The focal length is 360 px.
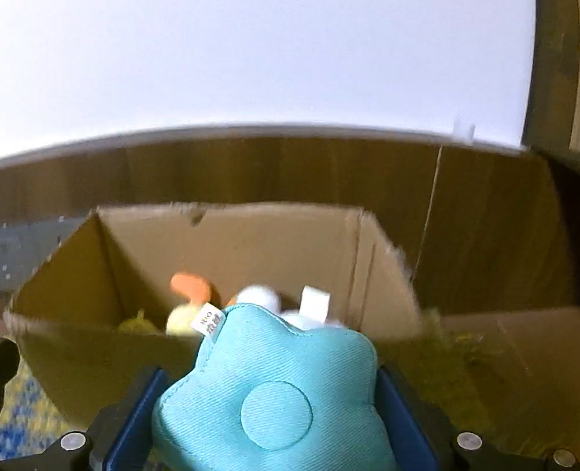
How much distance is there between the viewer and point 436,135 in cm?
32.6

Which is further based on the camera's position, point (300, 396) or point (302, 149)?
point (302, 149)

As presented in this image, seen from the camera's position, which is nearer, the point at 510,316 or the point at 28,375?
the point at 28,375

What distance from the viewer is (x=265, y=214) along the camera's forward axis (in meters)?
0.279

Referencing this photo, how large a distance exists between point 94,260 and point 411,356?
25.2 cm

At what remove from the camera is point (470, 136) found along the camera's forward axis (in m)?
0.316

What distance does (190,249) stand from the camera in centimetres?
28.9

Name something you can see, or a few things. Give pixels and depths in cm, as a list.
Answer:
- box (103,366): 15.8 cm
- teal flower-shaped cushion (277,429): 8.5 cm

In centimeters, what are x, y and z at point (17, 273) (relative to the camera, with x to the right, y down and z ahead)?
(-30.9, 3.3, 32.0)

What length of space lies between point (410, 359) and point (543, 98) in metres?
0.353

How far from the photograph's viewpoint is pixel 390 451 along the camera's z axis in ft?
0.280

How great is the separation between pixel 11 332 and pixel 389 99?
35.8cm

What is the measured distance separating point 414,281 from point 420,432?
317 mm

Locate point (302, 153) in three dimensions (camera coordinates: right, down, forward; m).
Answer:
(0.011, -0.070, 0.298)

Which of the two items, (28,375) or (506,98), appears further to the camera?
(506,98)

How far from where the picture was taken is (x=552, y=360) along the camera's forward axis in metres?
0.331

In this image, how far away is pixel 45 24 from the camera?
246mm

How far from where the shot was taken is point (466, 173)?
0.316 metres
